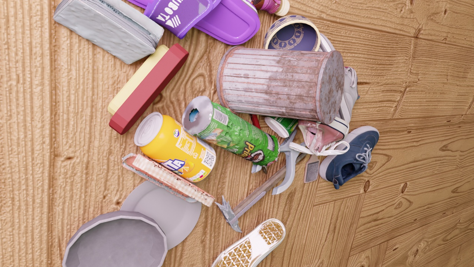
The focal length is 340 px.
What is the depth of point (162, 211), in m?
0.679
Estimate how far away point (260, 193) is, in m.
0.815
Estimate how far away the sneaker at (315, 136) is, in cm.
75.4
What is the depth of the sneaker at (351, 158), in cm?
94.5
